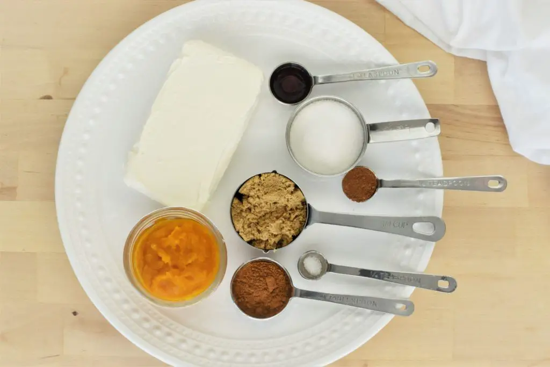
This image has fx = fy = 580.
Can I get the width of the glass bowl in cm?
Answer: The glass bowl: about 7.2 cm.
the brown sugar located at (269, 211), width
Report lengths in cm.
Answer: My estimate is 5.3 cm.
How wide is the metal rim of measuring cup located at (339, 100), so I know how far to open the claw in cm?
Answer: roughly 5.9 cm
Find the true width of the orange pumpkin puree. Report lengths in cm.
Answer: Somewhere near 6.0 cm.
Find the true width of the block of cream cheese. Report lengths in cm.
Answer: Approximately 6.5 cm.
